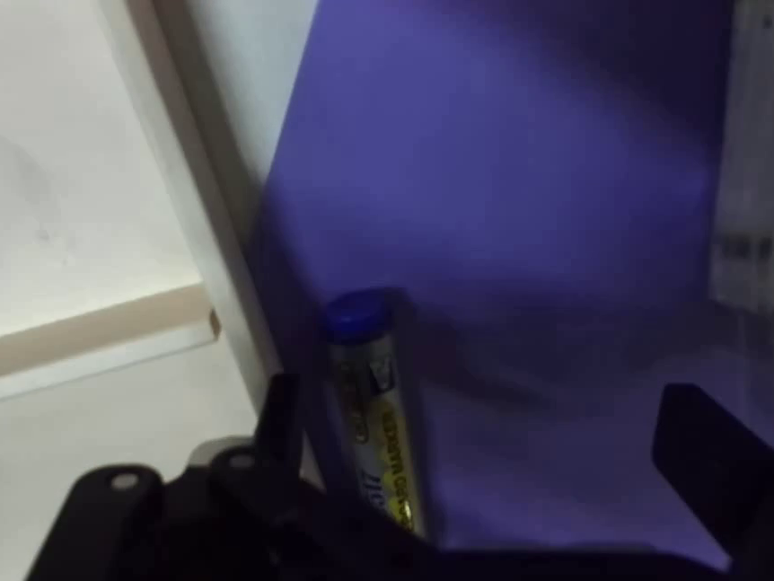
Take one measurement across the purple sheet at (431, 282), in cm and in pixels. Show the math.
Real span ≈ 12.3 cm
Edge pixels: (257, 282), (705, 282)
Span in the image = 705 - 257 = 448 px
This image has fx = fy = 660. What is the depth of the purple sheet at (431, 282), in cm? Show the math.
Distance from the camera = focal length × real span / span in the image = 660 × 12.3 / 448 = 18.1 cm
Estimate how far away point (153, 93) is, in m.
0.136
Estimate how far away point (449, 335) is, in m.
0.186
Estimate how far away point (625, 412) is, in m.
0.199
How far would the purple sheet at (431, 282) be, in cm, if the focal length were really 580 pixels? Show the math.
Distance from the camera = focal length × real span / span in the image = 580 × 12.3 / 448 = 15.9 cm
